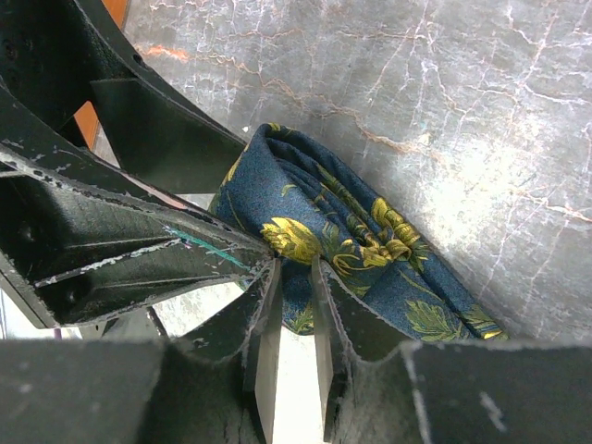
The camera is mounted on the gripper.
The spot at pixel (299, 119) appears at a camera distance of 19.6 cm.
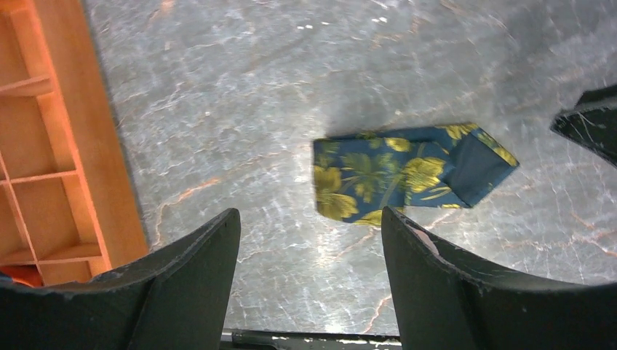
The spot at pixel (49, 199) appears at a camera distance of 33.0 cm.
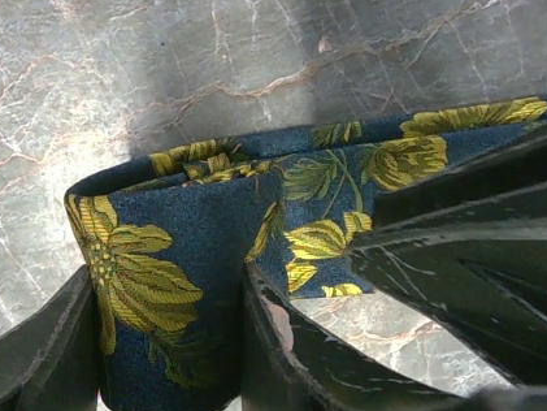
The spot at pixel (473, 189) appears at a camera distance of 14.7 cm.
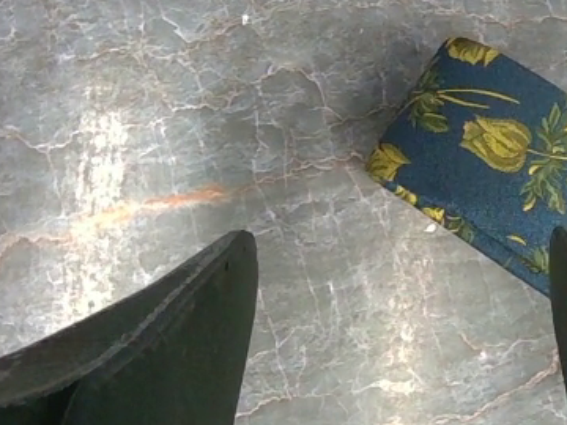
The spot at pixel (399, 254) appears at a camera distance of 26.7 cm.
